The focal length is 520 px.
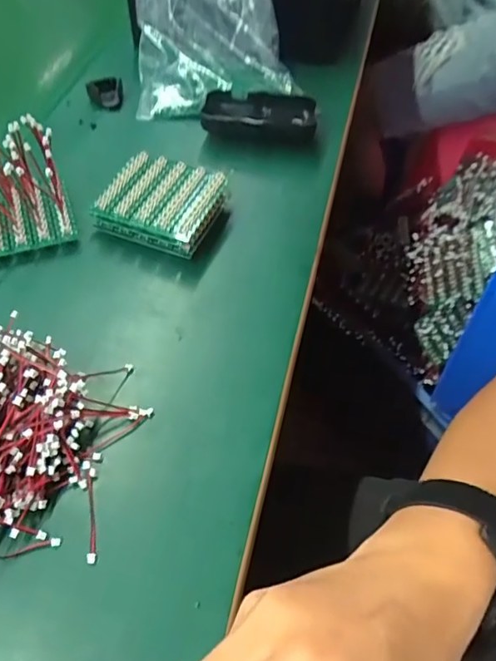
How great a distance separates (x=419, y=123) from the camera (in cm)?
107.3

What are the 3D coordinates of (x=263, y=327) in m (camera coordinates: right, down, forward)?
(0.012, -0.002, 0.428)

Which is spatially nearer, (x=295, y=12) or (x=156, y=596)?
(x=156, y=596)

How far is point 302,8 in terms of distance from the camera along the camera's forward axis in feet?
2.173

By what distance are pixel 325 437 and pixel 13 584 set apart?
24.75 inches

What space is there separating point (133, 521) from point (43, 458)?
0.207ft

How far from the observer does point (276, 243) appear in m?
0.467

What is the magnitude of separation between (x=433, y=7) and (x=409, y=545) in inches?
56.88

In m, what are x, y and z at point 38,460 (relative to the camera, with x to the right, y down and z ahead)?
(-0.120, 0.075, 0.287)

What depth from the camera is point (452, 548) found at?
0.222 metres

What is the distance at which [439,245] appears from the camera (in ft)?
2.535

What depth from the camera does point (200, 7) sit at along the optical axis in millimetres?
554

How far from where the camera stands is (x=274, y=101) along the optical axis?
520 millimetres

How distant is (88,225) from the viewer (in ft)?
1.386

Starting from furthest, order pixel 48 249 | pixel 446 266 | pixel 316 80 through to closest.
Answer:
pixel 446 266 > pixel 316 80 > pixel 48 249

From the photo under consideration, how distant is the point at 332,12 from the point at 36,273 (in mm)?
499

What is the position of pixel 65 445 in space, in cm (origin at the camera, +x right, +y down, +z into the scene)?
(-10.9, 6.8, 29.9)

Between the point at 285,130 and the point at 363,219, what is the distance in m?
0.644

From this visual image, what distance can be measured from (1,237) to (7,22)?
0.985m

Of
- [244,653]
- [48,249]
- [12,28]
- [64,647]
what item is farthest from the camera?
[12,28]

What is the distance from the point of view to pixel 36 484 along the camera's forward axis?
28.4 centimetres

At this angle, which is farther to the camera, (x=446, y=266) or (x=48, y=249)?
(x=446, y=266)

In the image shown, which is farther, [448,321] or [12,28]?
[12,28]
